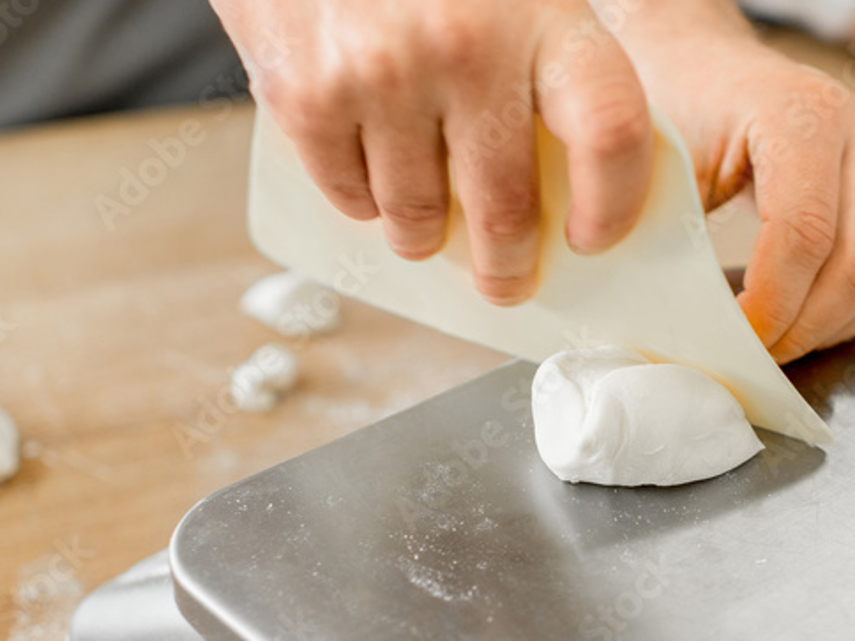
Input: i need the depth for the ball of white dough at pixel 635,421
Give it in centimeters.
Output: 46.7
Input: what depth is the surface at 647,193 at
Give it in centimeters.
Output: 45.0
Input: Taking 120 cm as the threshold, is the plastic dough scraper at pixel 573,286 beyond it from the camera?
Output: No.
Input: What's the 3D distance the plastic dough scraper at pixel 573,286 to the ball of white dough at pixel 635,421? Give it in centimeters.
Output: 4.7
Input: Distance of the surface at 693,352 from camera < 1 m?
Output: Yes.
